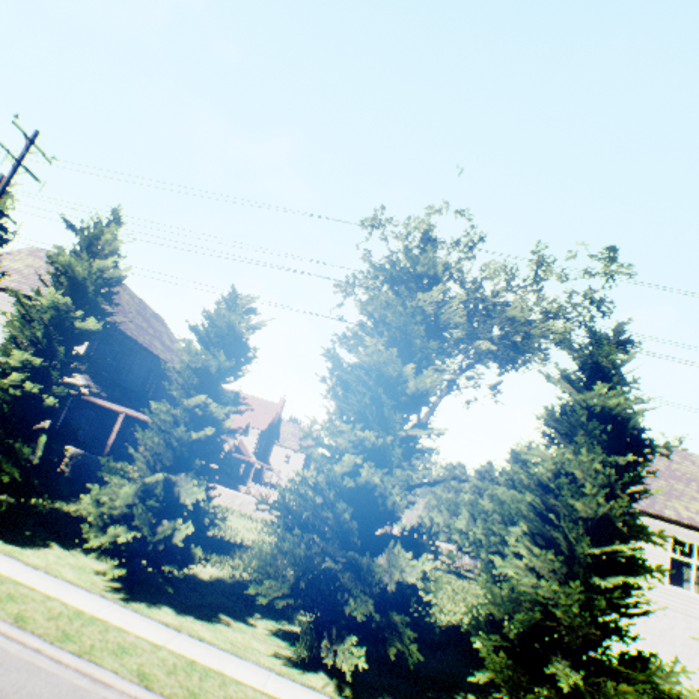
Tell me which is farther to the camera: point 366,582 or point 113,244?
point 113,244

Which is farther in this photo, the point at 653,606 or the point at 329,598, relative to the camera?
the point at 653,606

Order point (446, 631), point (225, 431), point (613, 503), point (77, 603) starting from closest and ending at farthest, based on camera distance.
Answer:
point (77, 603) → point (613, 503) → point (225, 431) → point (446, 631)

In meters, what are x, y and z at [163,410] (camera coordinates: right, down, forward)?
(-5.45, 1.78, 13.65)

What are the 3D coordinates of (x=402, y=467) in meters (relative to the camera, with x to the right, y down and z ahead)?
(1.35, 3.12, 13.20)

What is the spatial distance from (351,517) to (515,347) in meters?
24.0

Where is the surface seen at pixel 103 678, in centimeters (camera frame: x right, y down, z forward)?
(-421, 558, 810)

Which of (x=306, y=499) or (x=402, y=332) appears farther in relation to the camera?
(x=402, y=332)

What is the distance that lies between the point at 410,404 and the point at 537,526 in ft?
13.8

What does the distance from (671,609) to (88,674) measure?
2214cm

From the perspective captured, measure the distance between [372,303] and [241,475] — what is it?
4650cm

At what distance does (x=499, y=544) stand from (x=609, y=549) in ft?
130

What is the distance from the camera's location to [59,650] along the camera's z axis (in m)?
8.29

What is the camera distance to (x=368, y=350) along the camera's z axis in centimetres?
1343

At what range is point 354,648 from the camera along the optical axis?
1073 cm

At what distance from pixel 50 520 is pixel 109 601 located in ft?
20.5

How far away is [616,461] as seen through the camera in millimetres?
12464

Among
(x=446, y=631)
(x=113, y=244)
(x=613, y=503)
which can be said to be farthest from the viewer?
(x=446, y=631)

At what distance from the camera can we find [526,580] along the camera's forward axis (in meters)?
12.7

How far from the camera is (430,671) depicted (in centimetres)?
1509

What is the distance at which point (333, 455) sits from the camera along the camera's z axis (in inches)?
515

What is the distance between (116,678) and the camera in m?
8.12

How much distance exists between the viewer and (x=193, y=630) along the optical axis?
11.8 m
